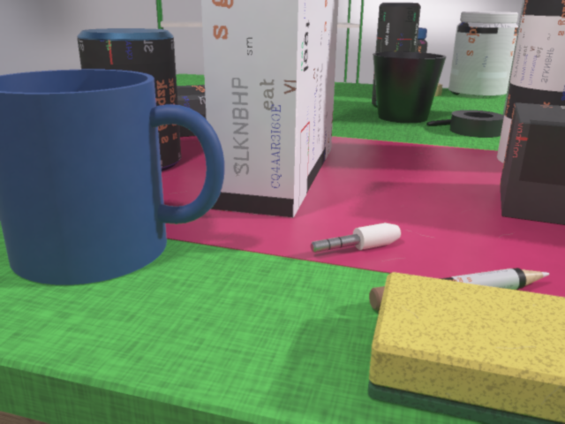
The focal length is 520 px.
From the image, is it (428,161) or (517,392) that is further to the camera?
(428,161)

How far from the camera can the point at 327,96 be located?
43.8 cm

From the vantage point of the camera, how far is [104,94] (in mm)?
235

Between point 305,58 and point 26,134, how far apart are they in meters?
0.17

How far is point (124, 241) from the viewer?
0.868 feet

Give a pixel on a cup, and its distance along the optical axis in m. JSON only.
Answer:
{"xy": [406, 85], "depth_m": 0.596}

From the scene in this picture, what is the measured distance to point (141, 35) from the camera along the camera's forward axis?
38.5cm

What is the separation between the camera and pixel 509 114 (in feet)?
1.49

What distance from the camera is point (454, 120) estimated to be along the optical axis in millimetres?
574

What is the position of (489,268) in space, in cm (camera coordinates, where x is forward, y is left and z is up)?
(28.3, -11.3, -3.1)

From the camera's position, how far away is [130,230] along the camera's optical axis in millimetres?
265

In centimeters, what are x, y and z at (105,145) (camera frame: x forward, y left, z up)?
(24.3, 8.3, 3.1)

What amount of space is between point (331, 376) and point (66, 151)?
6.02 inches

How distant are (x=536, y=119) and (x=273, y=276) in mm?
201

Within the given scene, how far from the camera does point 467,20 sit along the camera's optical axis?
764 mm

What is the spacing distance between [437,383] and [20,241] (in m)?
0.20

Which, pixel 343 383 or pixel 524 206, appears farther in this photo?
pixel 524 206
